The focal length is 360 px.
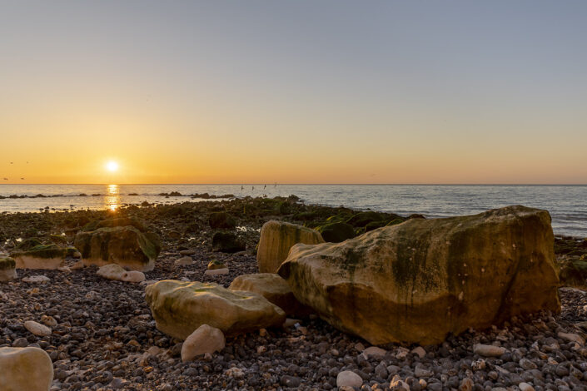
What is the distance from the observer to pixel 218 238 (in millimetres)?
13586

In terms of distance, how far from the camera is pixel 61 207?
41.7 metres

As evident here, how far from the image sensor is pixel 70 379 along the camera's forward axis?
158 inches

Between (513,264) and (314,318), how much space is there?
3.10 m

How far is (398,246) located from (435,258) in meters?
0.53

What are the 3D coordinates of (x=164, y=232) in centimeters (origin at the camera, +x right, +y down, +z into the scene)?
(-669, 192, 1864)

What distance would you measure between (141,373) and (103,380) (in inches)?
15.6

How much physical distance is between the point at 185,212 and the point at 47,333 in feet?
79.1

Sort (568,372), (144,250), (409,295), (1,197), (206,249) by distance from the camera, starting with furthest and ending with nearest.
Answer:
(1,197), (206,249), (144,250), (409,295), (568,372)

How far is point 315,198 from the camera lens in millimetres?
65562

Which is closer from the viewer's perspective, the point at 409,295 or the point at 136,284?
the point at 409,295

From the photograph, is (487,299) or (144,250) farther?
(144,250)

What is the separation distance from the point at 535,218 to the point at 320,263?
3121 mm

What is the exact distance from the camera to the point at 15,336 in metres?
4.98

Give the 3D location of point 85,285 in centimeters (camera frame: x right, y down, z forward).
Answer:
(-455, 197, 786)

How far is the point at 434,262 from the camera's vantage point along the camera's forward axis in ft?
16.2

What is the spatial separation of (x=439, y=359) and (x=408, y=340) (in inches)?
18.8

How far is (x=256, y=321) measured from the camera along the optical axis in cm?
508

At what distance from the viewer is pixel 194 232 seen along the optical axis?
19172 mm

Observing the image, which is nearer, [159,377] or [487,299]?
[159,377]

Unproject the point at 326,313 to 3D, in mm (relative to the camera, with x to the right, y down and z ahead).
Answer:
(499, 1767, 5391)

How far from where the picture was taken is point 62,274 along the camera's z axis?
28.4ft

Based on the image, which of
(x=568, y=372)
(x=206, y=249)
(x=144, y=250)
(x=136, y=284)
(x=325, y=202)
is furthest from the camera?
(x=325, y=202)
